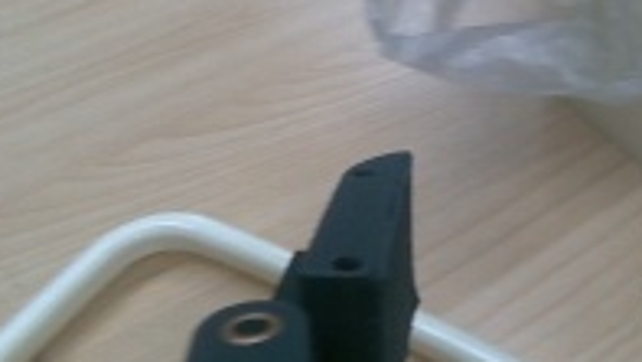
How far apart are the point at column 239, row 76 and the point at column 304, row 60 in real space, point to point? [mm] No need to be exact. -> 27
Measure how much further back the point at column 311, row 24 is relative to the point at column 47, row 187. [mm] No need to be exact. -> 43
Give me the depth of the point at column 239, row 76. [mm] No need to be exact. -> 297
In the actual world, the point at column 47, row 187 is how far from the point at column 311, row 24? [mm] No need to be exact. -> 122
Which one's nearer, the point at column 216, row 30 or the point at column 617, row 141? -> point at column 617, row 141
Say the depth of the point at column 73, row 291. [mm] No need to be exact. -> 229
Tell me if the point at column 304, row 60 is nearer to the camera than 100 mm. Answer yes or no. -> No.
